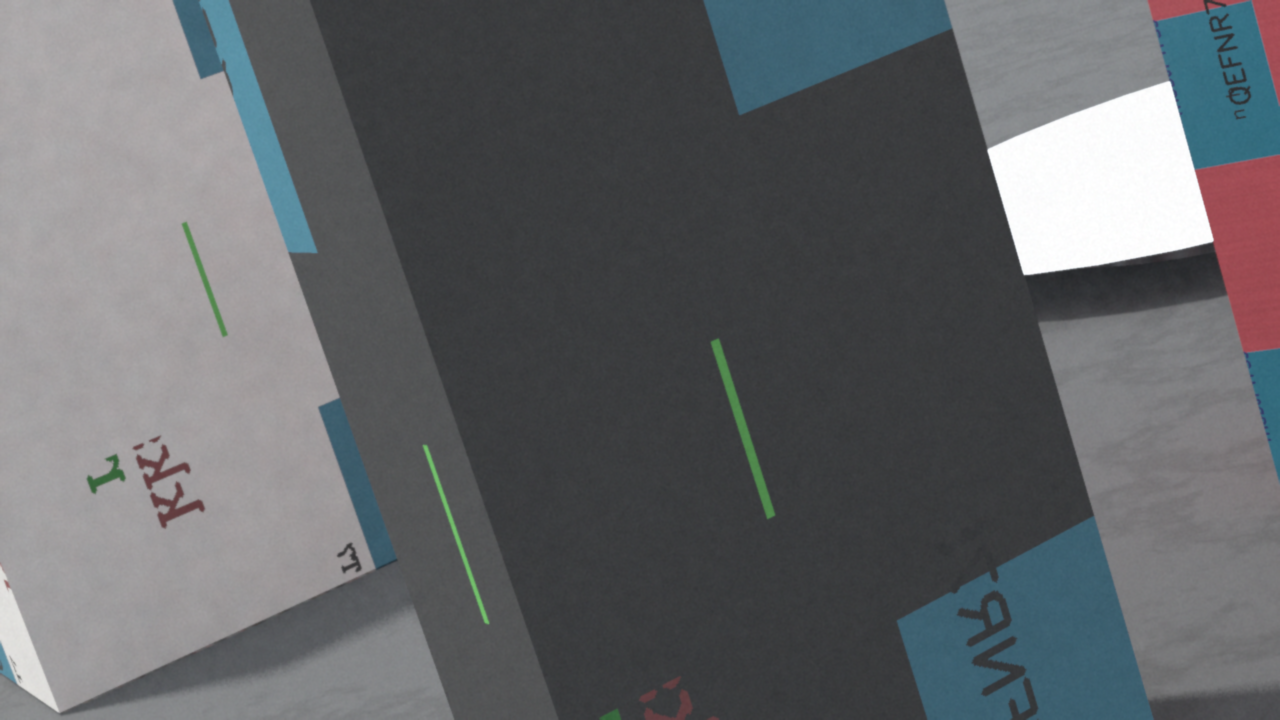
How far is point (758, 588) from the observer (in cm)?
37.5

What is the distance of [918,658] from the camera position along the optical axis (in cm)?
38.9

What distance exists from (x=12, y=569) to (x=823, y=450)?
0.302 meters

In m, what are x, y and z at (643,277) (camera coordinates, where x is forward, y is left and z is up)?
(0.364, 0.000, 0.012)

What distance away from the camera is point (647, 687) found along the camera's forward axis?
36.7cm

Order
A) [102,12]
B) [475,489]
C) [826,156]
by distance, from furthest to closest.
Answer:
[102,12] → [826,156] → [475,489]

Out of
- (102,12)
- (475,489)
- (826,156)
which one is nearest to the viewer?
(475,489)

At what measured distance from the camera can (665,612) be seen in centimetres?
36.8

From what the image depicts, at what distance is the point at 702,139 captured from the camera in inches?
14.46

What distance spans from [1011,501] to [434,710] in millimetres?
187

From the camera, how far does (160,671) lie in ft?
2.096

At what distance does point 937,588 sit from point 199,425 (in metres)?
0.294

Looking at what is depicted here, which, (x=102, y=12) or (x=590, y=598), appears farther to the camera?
(x=102, y=12)

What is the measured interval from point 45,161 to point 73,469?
0.074 meters

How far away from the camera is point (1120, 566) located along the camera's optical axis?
1.642 feet

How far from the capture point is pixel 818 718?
38.1 cm

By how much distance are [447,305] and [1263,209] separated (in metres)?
0.194

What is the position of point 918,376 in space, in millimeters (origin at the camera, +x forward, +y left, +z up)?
(387, -42, -2)

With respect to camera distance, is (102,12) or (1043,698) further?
(102,12)

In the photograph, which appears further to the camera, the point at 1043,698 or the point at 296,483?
the point at 296,483

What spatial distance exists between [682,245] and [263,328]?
0.298 metres

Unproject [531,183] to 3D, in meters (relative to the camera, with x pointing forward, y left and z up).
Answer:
(0.355, 0.015, 0.024)

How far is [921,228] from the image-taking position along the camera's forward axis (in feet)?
1.267
